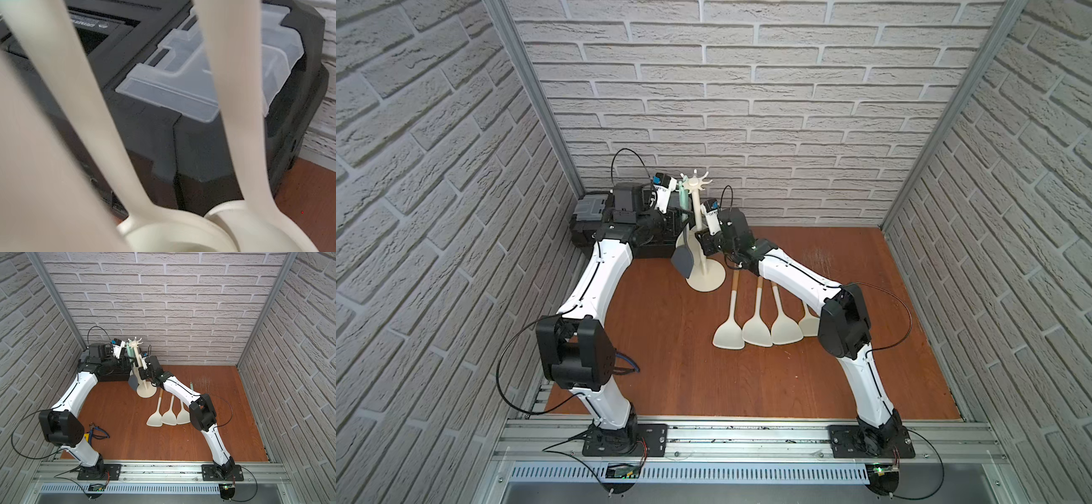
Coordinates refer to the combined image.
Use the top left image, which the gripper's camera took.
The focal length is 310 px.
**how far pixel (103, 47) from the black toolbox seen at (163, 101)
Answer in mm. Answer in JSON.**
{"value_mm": 91}

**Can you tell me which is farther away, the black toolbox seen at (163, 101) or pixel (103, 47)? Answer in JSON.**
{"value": "pixel (103, 47)"}

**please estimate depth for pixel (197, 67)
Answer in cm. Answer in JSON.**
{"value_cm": 22.6}

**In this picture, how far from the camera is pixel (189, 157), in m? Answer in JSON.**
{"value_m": 0.190}

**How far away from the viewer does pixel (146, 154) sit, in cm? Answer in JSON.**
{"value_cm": 20.5}

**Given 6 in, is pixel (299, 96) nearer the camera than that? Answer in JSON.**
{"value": false}

